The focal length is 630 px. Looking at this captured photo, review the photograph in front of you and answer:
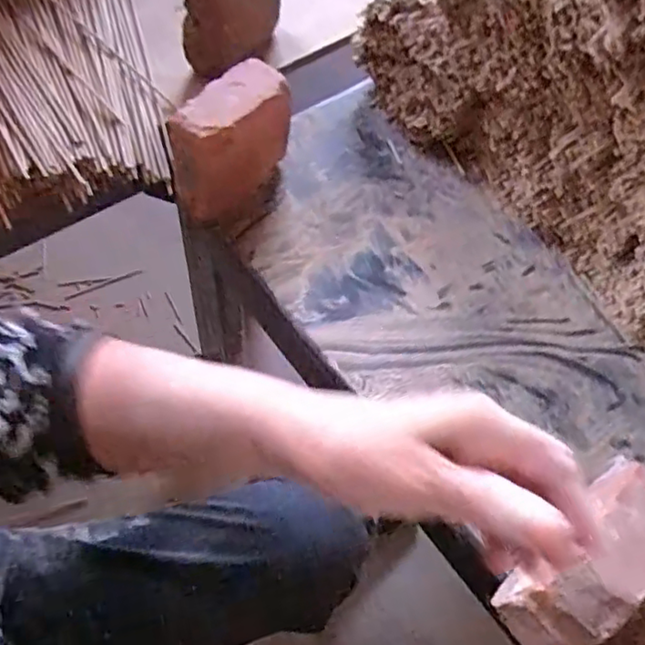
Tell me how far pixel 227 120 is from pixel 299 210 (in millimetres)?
131

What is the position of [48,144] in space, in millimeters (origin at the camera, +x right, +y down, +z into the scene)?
(-260, -169, 598)

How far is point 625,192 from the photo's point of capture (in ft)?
1.959

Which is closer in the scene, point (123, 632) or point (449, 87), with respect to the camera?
point (123, 632)

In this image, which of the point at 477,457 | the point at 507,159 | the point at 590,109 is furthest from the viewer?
the point at 507,159

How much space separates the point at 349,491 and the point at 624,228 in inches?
17.88

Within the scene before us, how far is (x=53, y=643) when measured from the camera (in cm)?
42.8

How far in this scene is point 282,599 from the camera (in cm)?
46.7

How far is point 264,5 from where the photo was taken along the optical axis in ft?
2.189

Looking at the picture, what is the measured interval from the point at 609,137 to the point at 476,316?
8.27 inches

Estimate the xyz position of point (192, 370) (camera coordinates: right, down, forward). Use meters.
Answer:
(-0.075, 0.027, 0.361)

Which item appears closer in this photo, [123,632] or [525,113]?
[123,632]

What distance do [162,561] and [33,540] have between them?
0.374 ft

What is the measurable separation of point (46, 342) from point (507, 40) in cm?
48.7

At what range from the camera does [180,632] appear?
45.1 cm

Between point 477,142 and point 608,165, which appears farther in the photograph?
point 477,142

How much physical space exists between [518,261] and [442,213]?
0.095 meters

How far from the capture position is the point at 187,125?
1.770ft

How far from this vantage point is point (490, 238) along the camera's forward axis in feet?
2.179

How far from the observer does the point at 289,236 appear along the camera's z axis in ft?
2.050

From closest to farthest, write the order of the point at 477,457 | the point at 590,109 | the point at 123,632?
the point at 477,457 → the point at 123,632 → the point at 590,109

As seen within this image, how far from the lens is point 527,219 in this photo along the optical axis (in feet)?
2.183

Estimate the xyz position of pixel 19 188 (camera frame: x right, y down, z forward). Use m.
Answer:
(-0.281, -0.125, 0.584)
